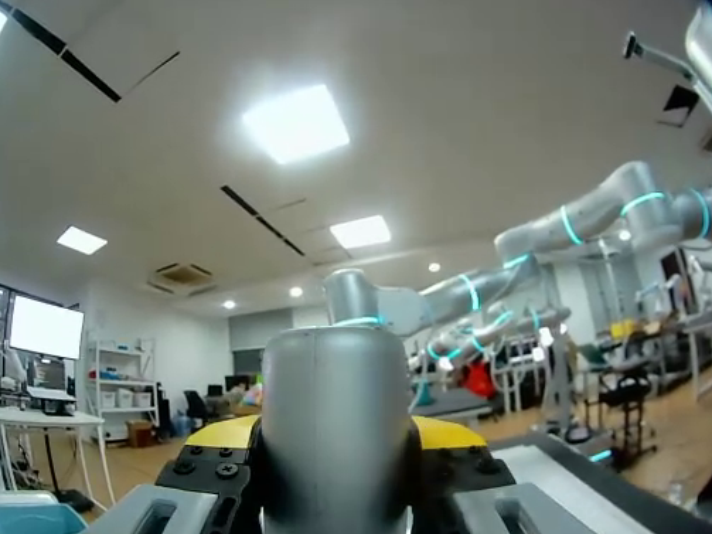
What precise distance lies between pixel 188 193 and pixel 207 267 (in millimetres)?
1716

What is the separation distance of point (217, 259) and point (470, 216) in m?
3.281

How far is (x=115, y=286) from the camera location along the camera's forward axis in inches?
149.46

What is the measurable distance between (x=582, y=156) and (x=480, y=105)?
1.458m

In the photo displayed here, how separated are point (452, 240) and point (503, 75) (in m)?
2.632

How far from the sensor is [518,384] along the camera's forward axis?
3.943 metres

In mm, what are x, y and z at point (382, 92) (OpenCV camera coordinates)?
(191, -1171, 1766)

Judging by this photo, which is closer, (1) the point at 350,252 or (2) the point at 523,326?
(2) the point at 523,326

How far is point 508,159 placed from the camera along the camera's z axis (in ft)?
8.040

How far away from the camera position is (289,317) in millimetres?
5424

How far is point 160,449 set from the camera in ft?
9.323

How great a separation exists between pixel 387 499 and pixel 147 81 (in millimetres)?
2125

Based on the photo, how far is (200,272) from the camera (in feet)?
13.104

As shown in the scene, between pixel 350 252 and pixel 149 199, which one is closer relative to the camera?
pixel 149 199

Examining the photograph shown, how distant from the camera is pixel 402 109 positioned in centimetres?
192.4

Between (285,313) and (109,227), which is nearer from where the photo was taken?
(109,227)

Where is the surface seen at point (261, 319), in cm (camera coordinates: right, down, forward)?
(-182.5, 99.8, 551.8)

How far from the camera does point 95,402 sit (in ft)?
8.816

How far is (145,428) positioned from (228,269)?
273.8 cm

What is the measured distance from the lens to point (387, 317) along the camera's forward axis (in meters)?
0.611

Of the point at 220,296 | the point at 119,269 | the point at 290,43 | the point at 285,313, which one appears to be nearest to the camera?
the point at 290,43

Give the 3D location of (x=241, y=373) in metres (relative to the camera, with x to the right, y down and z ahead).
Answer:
(-2.213, 2.035, 5.240)

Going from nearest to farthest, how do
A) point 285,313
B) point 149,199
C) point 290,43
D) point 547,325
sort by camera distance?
1. point 290,43
2. point 547,325
3. point 149,199
4. point 285,313
